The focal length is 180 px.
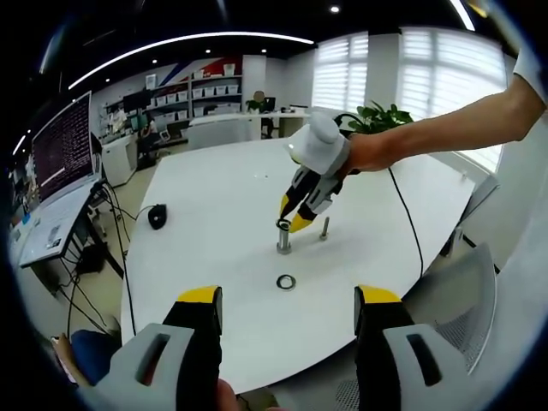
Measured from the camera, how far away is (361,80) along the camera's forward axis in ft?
7.952

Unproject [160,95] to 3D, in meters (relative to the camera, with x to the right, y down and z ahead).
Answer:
(-3.040, -2.811, 3.031)

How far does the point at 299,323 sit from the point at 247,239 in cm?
22.3

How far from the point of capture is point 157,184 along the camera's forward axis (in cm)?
63.0

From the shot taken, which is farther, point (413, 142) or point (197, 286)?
point (197, 286)

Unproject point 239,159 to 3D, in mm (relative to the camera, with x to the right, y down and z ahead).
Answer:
(-218, -244, 847)

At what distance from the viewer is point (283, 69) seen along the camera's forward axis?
4.148 metres

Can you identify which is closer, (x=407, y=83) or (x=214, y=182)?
(x=214, y=182)

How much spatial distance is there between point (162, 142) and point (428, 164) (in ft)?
15.194

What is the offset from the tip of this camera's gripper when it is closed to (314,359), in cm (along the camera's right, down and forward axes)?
(4.2, 16.2, 8.2)

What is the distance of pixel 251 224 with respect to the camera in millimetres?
452

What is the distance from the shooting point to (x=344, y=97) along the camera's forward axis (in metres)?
2.916

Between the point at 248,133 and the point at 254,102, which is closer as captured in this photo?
the point at 248,133

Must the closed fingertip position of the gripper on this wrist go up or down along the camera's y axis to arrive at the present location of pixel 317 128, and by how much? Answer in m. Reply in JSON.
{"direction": "up", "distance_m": 0.158}

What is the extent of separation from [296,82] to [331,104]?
1533 millimetres

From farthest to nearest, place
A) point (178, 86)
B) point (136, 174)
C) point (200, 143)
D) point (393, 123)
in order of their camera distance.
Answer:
point (178, 86) > point (136, 174) > point (200, 143) > point (393, 123)

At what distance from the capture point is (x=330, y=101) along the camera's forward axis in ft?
10.695

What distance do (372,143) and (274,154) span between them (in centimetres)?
73.8

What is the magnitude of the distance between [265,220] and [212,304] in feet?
1.266

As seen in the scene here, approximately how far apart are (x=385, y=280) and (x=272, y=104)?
3.610 meters

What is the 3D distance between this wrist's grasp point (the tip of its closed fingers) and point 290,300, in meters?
0.198

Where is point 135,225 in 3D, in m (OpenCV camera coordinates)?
(-0.449, 0.049, 0.413)

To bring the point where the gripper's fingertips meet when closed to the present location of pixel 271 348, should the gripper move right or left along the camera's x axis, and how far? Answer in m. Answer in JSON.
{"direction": "left", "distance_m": 0.023}

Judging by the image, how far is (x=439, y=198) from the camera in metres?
0.637

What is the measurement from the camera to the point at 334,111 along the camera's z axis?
3.227 metres

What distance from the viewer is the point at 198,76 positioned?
3.236 meters

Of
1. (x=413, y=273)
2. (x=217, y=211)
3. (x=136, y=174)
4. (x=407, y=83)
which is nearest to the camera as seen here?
(x=413, y=273)
